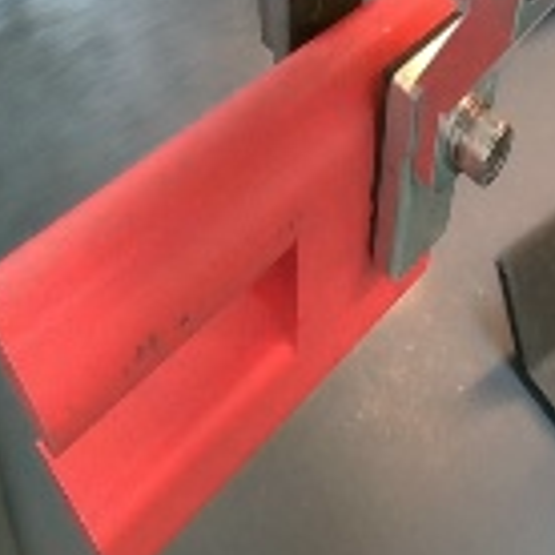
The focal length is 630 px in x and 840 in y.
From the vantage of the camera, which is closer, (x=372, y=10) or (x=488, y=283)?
(x=372, y=10)

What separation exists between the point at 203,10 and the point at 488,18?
23.2 cm

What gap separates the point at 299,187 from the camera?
127 millimetres

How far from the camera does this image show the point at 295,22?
13.9 cm

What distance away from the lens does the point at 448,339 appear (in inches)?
11.18

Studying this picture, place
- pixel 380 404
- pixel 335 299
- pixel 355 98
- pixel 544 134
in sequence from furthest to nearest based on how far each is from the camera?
1. pixel 544 134
2. pixel 380 404
3. pixel 335 299
4. pixel 355 98

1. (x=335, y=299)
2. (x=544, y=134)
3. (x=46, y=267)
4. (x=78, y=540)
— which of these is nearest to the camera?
(x=46, y=267)

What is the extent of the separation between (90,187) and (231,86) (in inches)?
3.16

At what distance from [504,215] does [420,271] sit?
0.157 meters

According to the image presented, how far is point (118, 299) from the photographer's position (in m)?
0.105

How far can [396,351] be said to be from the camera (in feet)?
0.925

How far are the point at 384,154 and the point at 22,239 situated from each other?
0.687ft

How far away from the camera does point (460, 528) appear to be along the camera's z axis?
239 mm

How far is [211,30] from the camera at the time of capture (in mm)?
326

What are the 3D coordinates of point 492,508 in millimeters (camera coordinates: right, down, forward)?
(85, 69, 242)

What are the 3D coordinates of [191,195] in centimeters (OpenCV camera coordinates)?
(-1.5, -1.1, 11.4)

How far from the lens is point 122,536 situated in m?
0.131

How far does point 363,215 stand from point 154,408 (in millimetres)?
58

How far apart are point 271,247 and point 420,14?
0.055 metres

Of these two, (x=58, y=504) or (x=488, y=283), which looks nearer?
(x=58, y=504)

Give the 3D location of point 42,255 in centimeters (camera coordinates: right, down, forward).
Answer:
(-3.8, -0.3, 10.4)

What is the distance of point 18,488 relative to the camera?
0.258 metres

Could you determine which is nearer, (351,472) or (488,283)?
(351,472)
